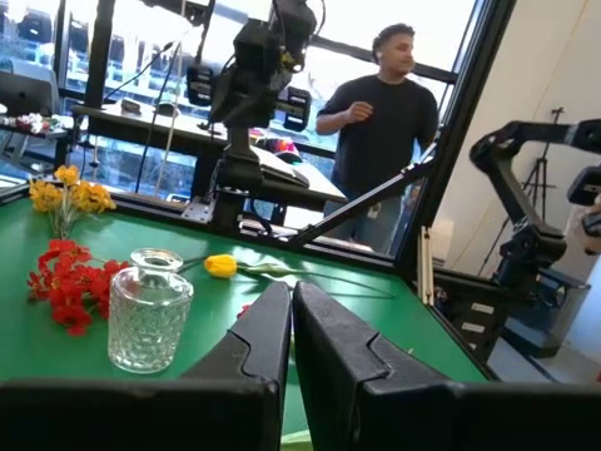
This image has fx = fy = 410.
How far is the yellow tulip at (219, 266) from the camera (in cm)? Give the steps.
True size ≈ 4.6 cm
Opposite edges: (205, 266), (237, 266)
Size in pixels = 237 - 205 = 32 px
Distance from the camera = focal length · true size / size in pixels = 410 · 4.6 / 32 = 58.9 cm
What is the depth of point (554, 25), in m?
2.865
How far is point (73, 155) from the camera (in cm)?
220.7
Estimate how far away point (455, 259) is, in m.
3.372
